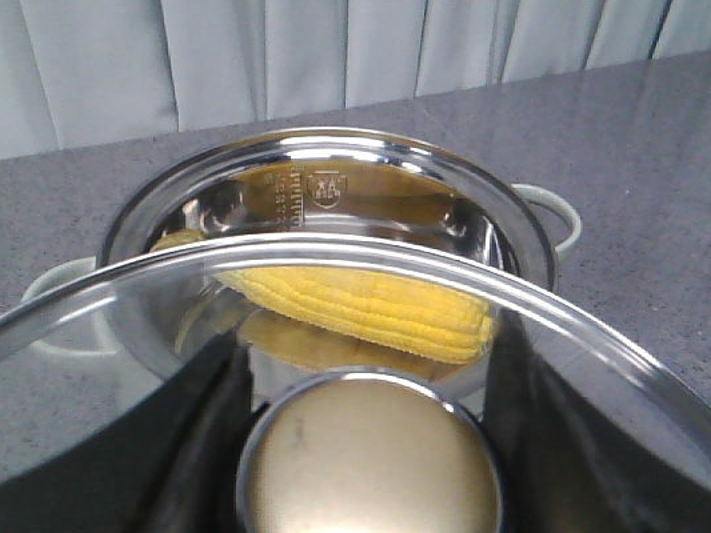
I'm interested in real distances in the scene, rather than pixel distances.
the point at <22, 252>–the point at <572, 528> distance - 53.7 centimetres
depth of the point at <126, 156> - 64.8 centimetres
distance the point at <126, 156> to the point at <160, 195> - 30.2 centimetres
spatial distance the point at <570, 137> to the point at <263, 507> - 70.5 centimetres
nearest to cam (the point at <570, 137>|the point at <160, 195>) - the point at <160, 195>
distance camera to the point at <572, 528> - 8.1 centimetres
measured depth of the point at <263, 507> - 9.0 centimetres
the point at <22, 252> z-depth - 53.2 centimetres
